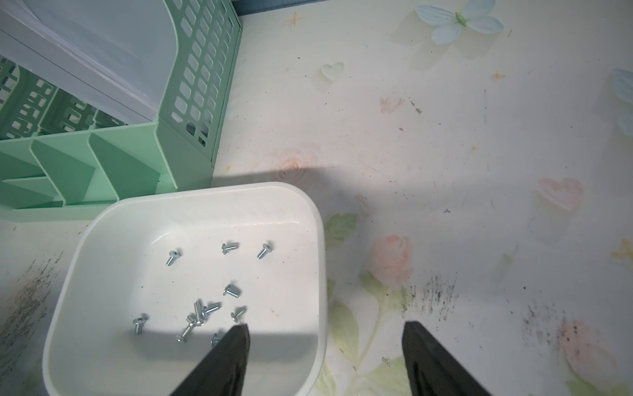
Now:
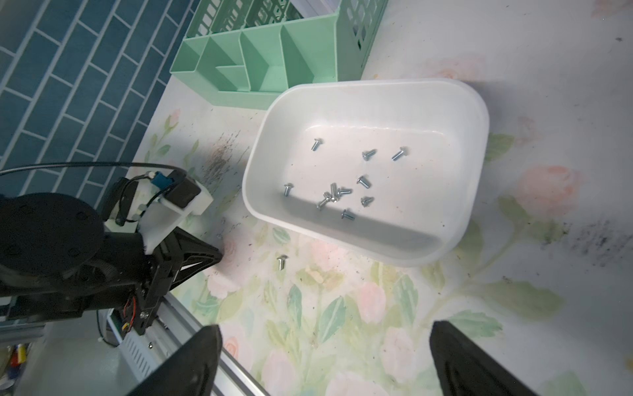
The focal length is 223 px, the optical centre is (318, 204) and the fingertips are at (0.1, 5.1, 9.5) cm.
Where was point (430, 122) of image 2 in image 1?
[284, 213]
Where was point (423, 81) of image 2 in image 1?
[257, 186]
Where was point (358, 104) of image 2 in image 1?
[205, 208]
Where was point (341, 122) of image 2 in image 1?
[197, 224]
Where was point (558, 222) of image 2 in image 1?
[406, 287]
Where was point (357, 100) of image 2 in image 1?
[202, 205]
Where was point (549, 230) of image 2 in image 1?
[402, 297]
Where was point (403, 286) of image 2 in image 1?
out of view
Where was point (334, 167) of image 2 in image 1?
[197, 279]
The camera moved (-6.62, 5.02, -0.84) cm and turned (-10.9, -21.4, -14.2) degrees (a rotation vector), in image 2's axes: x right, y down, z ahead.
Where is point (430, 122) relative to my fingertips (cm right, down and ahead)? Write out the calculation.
In image 1: (284, 213)
Lens distortion: small
Without the rotation = (284, 213) rotated by (10.9, 21.4, 14.2) degrees = (372, 172)
Disparity in x = 372 - 430 = -58 px
Pixels from centre = 372 - 318 = 54 px
Depth = (focal length * move right - pixels from centre * move ahead) / disparity = (223 * (-6.62) - 54 * (-0.84)) / (-58) = (-1476.26 - (-45.36)) / (-58) = -1430.9 / (-58) = 24.7 cm
Right of the camera ≈ 12.5 cm
Down from the camera ≈ -8.5 cm
Offset = (right, down, depth) - fingertips = (12.5, -8.5, 24.7) - (0.1, 5.1, 9.5) = (12.4, -13.6, 15.2) cm
If I closed now, would that point be between the fingertips? no
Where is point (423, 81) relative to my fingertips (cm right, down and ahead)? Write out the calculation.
In image 1: (257, 186)
Lens distortion: small
Without the rotation = (257, 186) rotated by (10.9, 21.4, 14.2) degrees = (352, 139)
Disparity in x = 352 - 423 = -71 px
Pixels from centre = 352 - 318 = 34 px
Depth = (focal length * move right - pixels from centre * move ahead) / disparity = (223 * (-6.62) - 34 * (-0.84)) / (-71) = (-1476.26 - (-28.56)) / (-71) = -1447.7 / (-71) = 20.4 cm
Right of the camera ≈ 9.6 cm
Down from the camera ≈ -10.5 cm
Offset = (right, down, depth) - fingertips = (9.6, -10.5, 20.4) - (0.1, 5.1, 9.5) = (9.5, -15.6, 10.9) cm
If I closed now, would that point be between the fingertips? no
